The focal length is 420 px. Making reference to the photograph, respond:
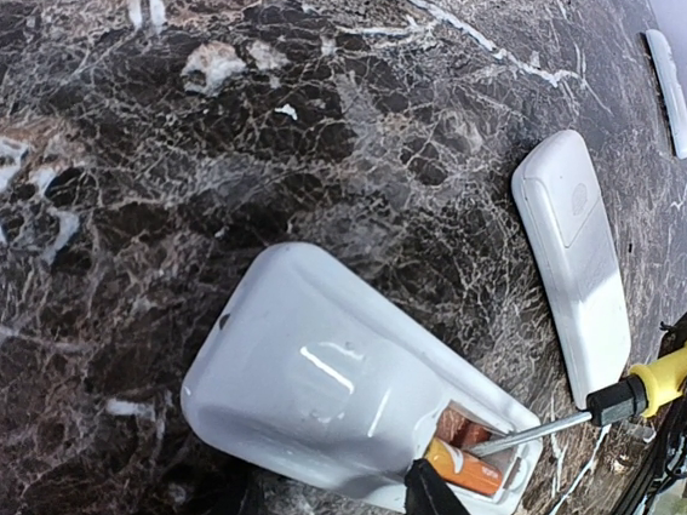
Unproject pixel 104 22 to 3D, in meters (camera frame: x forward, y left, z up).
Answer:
(0.075, 0.055, 0.055)

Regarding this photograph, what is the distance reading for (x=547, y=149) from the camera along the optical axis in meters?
0.146

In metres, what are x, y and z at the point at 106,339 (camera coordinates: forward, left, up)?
(0.077, 0.050, -0.018)

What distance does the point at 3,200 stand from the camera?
65 mm

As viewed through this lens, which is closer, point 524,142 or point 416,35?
point 416,35

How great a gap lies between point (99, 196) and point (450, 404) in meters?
0.100

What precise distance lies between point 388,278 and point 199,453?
7.0 cm

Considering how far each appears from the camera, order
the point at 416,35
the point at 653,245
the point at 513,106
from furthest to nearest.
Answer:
the point at 653,245 > the point at 513,106 > the point at 416,35

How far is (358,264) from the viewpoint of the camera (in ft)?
0.369

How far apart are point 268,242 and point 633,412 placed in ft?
0.413

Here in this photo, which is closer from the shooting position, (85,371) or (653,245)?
(85,371)

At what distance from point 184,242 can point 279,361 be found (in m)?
0.033

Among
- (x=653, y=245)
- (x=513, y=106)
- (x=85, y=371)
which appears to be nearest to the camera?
(x=85, y=371)

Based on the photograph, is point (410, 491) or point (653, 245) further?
point (653, 245)

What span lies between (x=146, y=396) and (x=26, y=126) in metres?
0.065

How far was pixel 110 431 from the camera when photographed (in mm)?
77

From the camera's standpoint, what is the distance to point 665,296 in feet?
0.986

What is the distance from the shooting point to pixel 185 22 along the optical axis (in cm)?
8.6

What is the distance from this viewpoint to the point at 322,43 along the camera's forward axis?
107 millimetres

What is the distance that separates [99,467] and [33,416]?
19mm

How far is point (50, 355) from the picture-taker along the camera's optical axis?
7.0 centimetres

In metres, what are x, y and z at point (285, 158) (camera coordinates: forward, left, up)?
(0.101, 0.014, 0.025)

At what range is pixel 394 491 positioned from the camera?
3.80 inches
